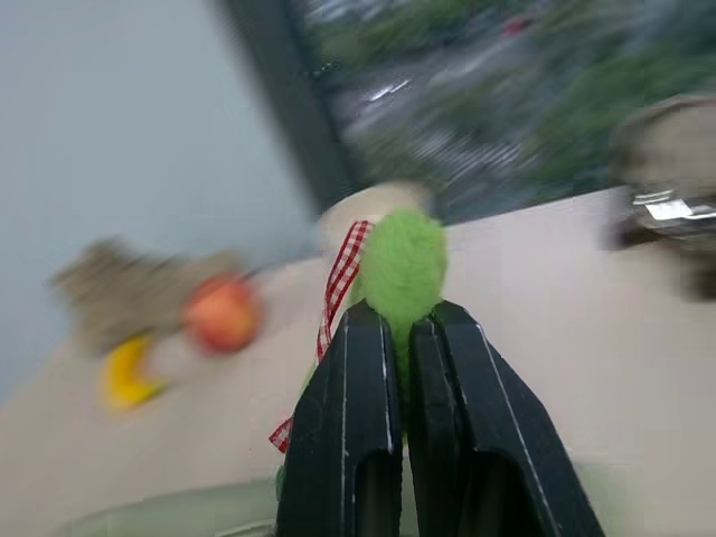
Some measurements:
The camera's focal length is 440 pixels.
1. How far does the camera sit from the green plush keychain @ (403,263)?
I'd say 0.094 m.
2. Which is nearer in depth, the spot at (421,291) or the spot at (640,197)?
The spot at (421,291) is in front.
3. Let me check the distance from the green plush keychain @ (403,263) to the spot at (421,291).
Roughly 0.007 m in a straight line.
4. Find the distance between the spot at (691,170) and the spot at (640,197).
Best guess: 0.045 m.
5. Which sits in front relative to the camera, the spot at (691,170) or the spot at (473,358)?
The nearer one is the spot at (473,358).
